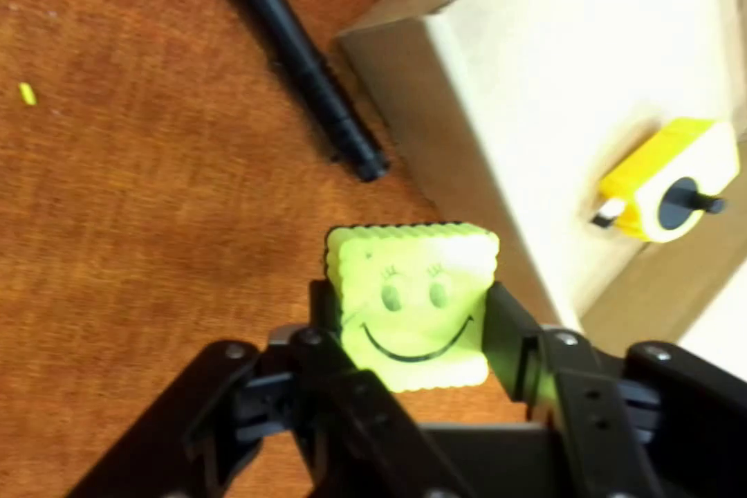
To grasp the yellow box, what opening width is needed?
About 4.5 cm.
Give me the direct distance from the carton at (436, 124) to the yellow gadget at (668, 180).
Straight line: 16.4 cm.
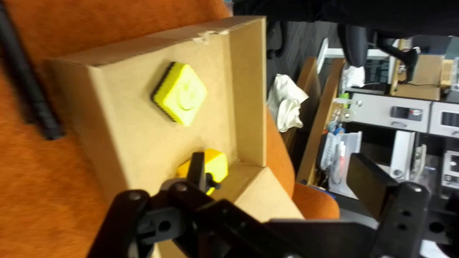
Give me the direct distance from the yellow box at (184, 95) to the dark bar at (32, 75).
Straight line: 13.9 cm.
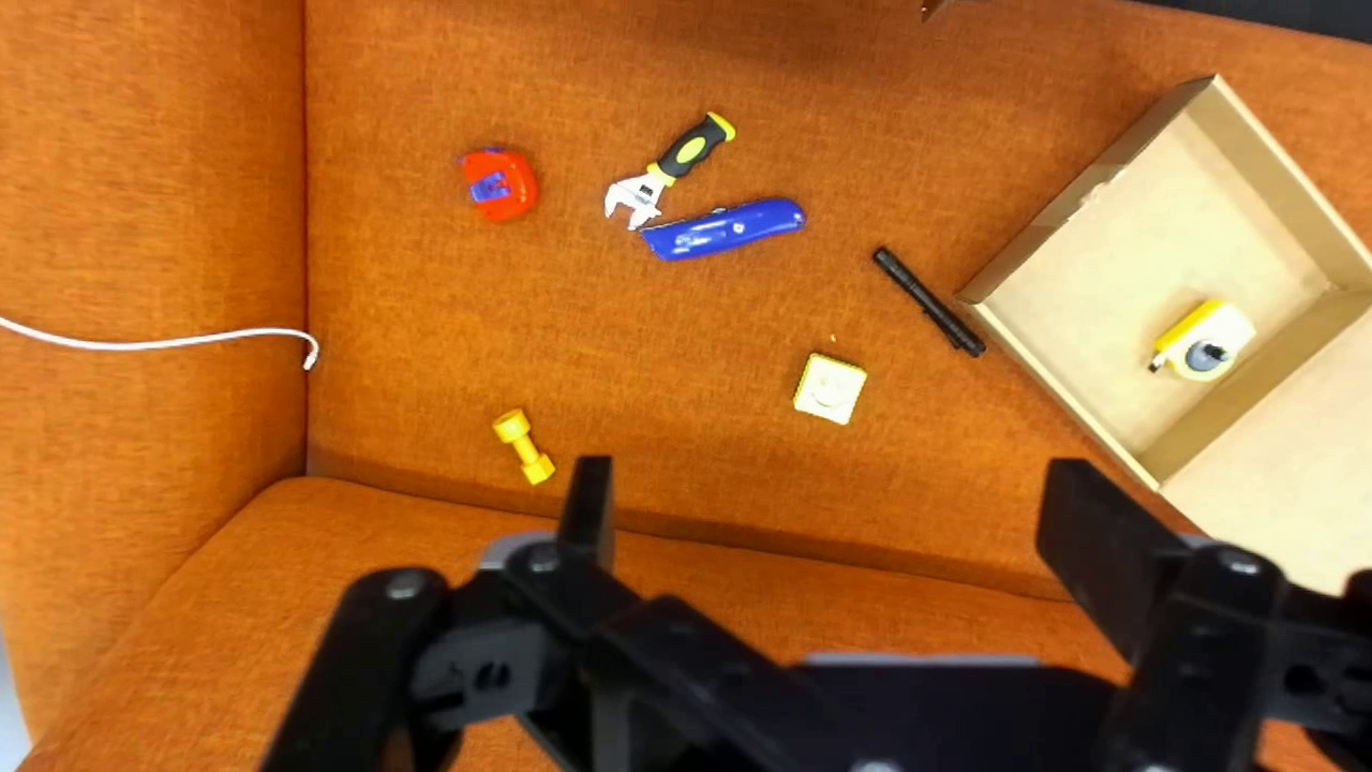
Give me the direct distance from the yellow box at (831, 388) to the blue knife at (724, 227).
Straight line: 17.4 cm.
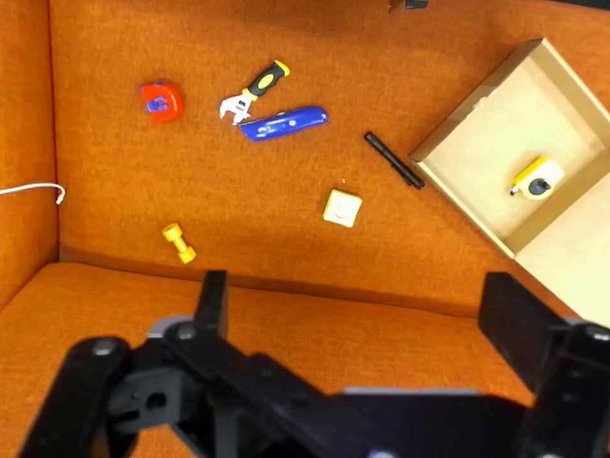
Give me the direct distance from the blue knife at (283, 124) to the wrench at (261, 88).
Straight line: 6.6 cm.
